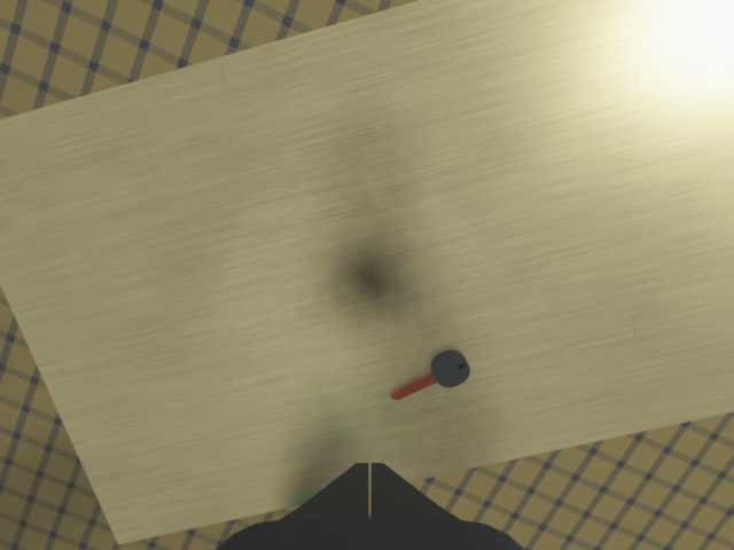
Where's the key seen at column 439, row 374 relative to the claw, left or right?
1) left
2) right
2
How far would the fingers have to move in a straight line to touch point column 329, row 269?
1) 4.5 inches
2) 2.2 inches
1
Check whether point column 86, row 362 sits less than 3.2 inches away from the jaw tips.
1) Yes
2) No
2
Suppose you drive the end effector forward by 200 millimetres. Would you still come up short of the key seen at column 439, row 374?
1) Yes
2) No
2
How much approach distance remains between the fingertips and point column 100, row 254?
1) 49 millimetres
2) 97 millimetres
2
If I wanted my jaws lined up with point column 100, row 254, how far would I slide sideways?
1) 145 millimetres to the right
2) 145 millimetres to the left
2
